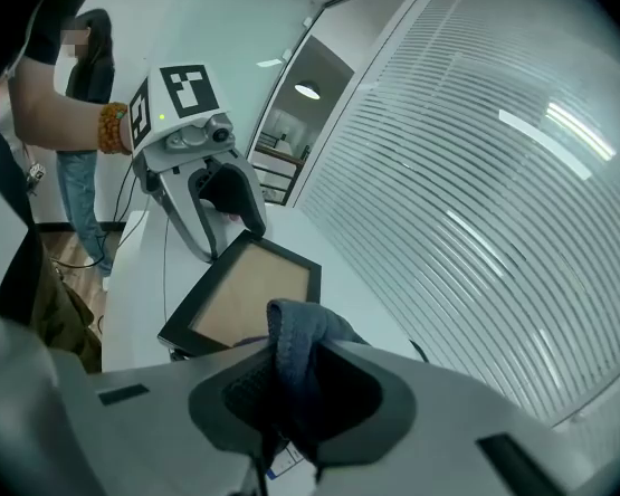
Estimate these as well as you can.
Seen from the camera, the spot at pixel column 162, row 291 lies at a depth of 4.5 inches.
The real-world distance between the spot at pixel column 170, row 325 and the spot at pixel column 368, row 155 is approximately 23.1 inches.
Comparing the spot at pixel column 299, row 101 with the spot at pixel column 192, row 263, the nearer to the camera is the spot at pixel column 192, row 263.
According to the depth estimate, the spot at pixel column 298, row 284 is 7.5 inches from the camera.
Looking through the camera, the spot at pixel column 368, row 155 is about 18.9 inches away.
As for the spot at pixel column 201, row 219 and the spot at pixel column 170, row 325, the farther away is the spot at pixel column 201, row 219.
